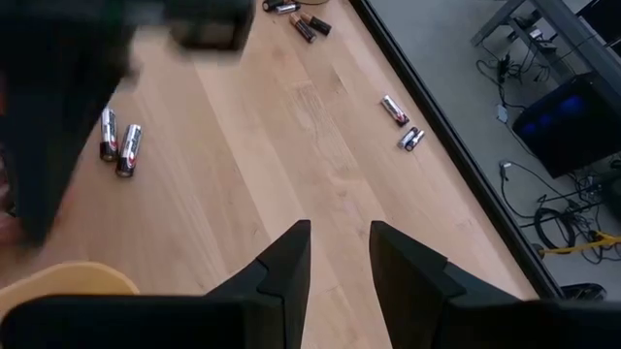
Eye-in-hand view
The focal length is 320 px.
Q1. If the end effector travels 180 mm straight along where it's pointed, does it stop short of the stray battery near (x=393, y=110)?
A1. Yes

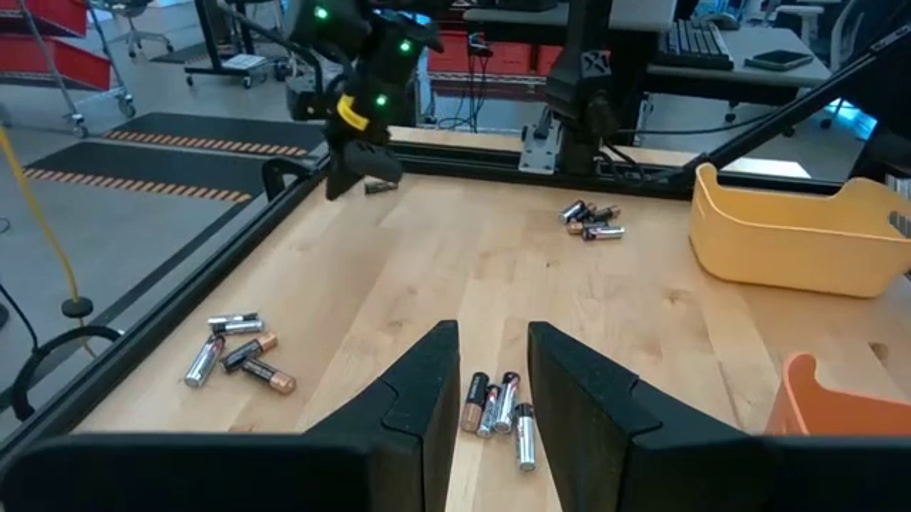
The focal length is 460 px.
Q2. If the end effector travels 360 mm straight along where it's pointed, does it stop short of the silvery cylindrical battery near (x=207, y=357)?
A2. No

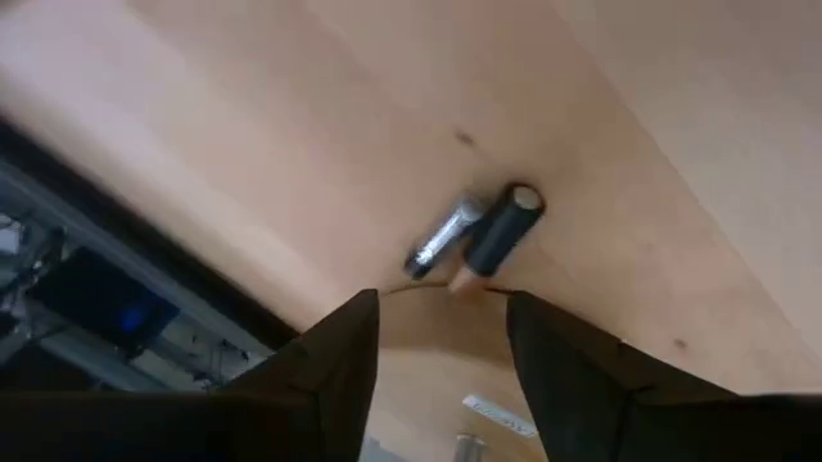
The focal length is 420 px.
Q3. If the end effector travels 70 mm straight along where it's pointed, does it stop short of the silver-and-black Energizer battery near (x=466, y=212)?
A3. No

